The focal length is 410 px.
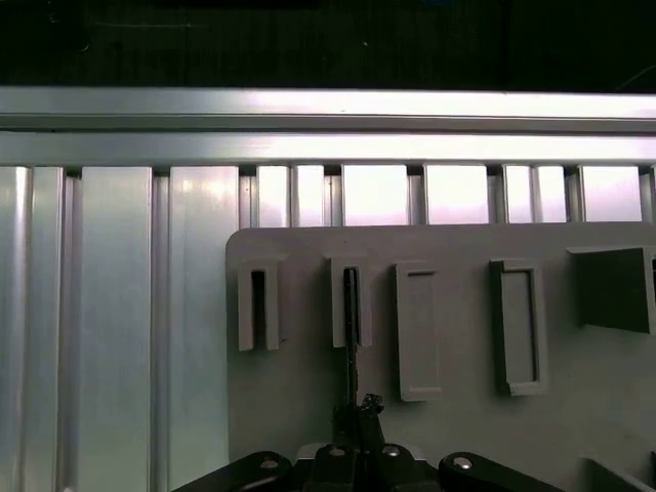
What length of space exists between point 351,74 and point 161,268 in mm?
963

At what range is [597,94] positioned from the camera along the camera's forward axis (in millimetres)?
203

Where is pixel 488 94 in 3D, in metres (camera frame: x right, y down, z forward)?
(0.080, -0.077, 0.198)

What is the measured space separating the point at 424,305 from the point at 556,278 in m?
0.068

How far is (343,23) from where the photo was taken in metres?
1.033

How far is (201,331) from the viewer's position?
18.2cm

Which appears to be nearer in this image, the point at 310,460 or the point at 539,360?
the point at 310,460

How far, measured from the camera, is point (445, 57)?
3.440ft

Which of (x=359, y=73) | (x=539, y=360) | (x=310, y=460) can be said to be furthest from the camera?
(x=359, y=73)

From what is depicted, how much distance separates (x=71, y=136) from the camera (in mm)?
185

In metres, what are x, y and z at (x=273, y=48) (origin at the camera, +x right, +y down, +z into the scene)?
(-0.133, -0.507, 1.009)

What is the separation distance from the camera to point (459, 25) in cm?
106.1

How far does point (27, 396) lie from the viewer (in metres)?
0.177

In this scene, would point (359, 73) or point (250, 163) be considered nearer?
point (250, 163)

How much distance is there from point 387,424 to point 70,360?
0.475 ft

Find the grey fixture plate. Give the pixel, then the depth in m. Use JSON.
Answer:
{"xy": [461, 431], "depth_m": 0.181}

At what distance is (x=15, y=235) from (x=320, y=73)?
0.951 metres

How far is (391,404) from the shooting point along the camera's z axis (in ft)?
0.590
